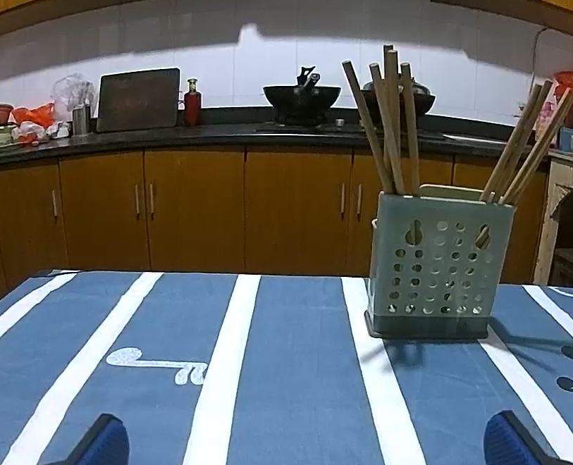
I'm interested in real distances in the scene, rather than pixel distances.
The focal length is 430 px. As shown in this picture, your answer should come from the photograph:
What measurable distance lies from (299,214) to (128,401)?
1.307 metres

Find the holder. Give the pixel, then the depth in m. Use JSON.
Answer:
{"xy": [428, 263], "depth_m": 0.386}

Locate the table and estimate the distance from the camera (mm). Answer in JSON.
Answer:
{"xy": [296, 404], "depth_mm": 308}

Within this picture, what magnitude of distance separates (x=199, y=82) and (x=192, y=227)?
821 mm

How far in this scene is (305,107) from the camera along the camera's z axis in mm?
1668

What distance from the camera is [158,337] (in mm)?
403

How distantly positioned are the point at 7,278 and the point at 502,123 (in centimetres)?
251.3

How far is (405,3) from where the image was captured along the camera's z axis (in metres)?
1.870

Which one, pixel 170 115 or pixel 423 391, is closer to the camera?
pixel 423 391

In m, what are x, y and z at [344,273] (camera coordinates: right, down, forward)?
(0.225, 0.157, 1.650)

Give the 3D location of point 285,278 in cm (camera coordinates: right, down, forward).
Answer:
(-0.2, 5.9, 55.2)

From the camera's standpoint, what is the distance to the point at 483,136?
2.009 meters

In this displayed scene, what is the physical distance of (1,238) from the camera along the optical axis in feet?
5.355

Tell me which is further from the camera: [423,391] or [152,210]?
[152,210]

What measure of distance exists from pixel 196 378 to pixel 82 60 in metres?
2.184

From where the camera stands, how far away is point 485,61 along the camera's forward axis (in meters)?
1.914

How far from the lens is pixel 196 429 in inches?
10.90

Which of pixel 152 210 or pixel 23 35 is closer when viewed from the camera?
pixel 152 210

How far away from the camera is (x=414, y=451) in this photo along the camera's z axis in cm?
25.4
